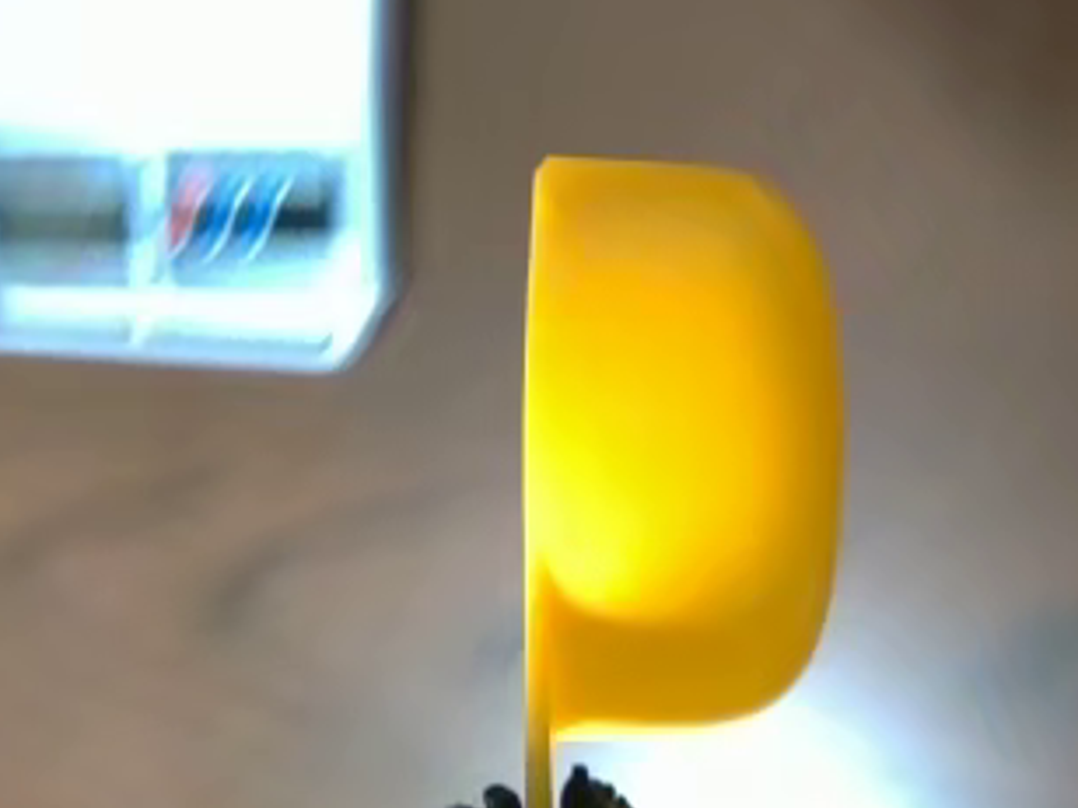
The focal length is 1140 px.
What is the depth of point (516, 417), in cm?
31.9
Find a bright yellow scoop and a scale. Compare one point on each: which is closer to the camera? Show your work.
Bright yellow scoop: at (680, 386), depth ≈ 9.6 cm
Scale: at (173, 26), depth ≈ 32.3 cm
Comparison: 9.6 < 32.3
Closer to the camera: bright yellow scoop
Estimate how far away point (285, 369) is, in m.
0.35
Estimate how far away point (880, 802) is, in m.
0.29
